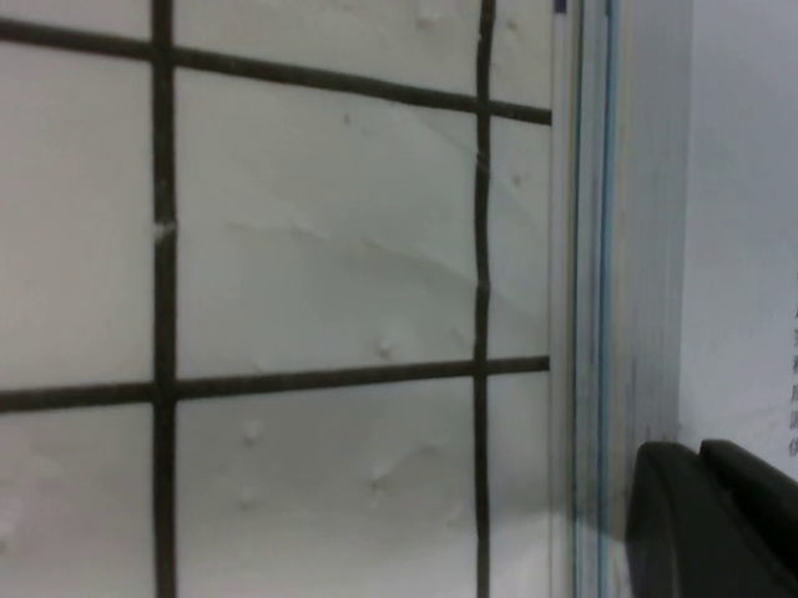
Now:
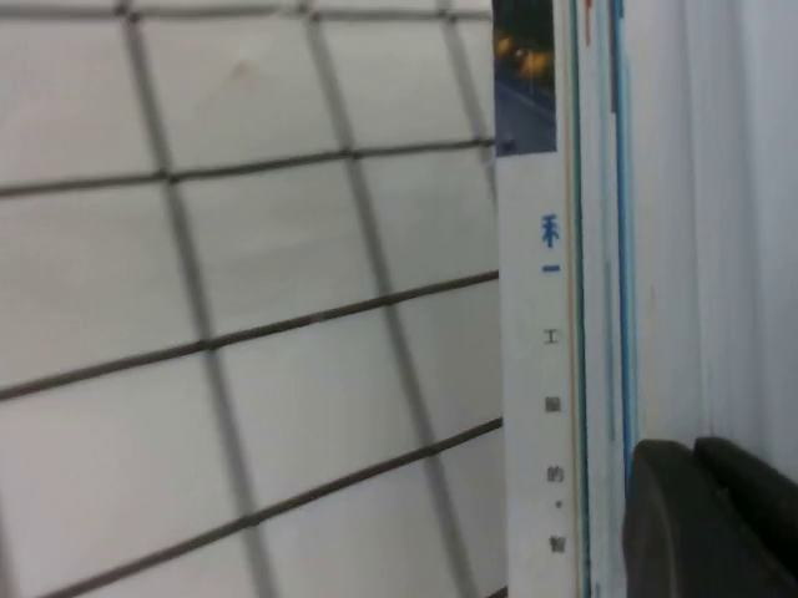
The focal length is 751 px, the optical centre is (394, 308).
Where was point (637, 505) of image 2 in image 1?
on the gripper
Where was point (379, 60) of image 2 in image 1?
out of view
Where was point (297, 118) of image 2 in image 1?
out of view
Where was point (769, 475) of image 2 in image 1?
on the gripper
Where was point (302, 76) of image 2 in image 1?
out of view
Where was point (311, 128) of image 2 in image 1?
out of view
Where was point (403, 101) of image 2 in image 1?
out of view
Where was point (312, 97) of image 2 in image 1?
out of view
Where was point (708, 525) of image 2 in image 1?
on the gripper
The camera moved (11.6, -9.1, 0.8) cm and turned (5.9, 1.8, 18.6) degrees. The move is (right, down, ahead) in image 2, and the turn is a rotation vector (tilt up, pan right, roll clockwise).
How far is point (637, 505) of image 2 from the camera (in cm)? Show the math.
In image 1: it moves with the camera, so can't triangulate
Depth by eye ≈ 10.9 cm
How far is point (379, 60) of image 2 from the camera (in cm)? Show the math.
In image 1: out of view, so can't triangulate
Depth by eye ≈ 27.7 cm
